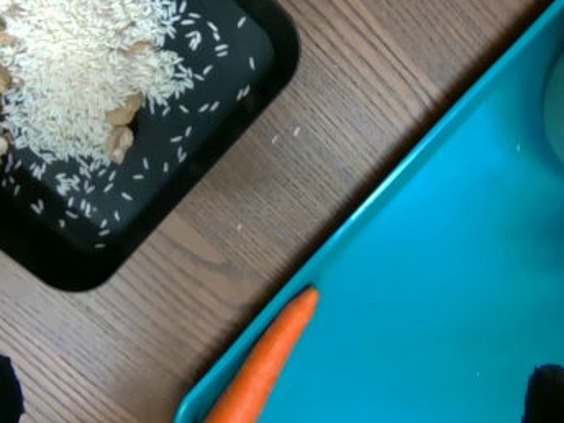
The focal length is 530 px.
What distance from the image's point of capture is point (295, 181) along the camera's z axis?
0.319m

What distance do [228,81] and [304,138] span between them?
0.179 ft

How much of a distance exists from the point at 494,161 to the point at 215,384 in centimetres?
22.0

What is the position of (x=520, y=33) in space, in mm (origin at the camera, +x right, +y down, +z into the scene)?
(139, -104, 308)

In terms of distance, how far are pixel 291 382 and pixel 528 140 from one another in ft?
0.704

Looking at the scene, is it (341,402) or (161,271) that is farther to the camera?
(341,402)

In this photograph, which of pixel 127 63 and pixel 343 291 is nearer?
pixel 127 63

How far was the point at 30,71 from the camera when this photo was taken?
28.0 centimetres

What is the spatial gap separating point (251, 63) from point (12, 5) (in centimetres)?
12.8

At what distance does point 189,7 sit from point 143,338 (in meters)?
0.201

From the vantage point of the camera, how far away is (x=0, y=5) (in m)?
0.269

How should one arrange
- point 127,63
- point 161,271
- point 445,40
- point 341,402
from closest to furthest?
point 127,63 < point 445,40 < point 161,271 < point 341,402

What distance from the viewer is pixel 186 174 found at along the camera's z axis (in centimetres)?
30.9

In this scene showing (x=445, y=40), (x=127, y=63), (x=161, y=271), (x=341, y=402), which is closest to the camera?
(x=127, y=63)

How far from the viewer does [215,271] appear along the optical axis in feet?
1.080

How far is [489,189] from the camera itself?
1.082 ft

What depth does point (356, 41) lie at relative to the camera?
11.82 inches

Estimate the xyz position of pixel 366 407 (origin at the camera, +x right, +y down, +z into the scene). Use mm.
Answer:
(57, 132, 364)

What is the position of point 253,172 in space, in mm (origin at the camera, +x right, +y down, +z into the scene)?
(-17, -23, 315)

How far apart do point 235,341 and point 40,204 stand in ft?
0.478

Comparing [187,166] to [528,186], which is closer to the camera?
[187,166]

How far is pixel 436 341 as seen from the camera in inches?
13.98

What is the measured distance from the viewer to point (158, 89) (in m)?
0.292
